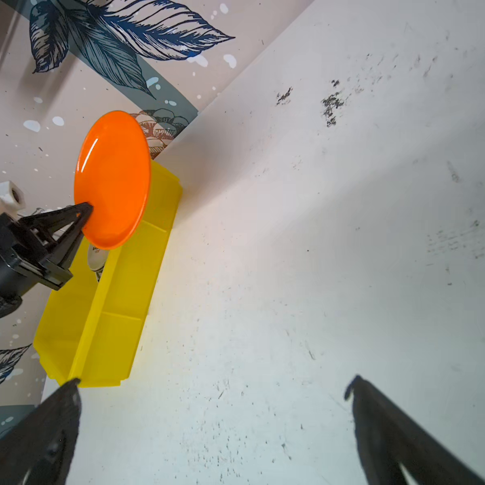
Operator: Relative to the gripper, is the plate seen at 113,180 on the left? Return JSON.
Robot: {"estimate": true}
Operator: Estimate how much forward motion is left before the fingertips come level with the plate seen at 113,180. I need it in cm. Return JSON.
Robot: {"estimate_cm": 27.1}
